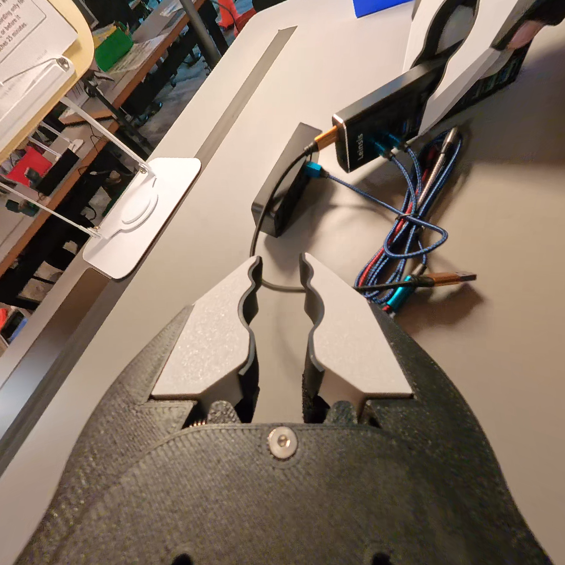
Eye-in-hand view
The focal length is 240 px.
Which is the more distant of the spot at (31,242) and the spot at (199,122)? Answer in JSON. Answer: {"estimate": "spot at (31,242)"}
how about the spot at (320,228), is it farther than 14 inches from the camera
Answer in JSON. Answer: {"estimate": false}
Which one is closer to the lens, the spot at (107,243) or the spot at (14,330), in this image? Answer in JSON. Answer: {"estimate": "spot at (107,243)"}
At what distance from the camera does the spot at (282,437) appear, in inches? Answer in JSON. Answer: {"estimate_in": 2.1}
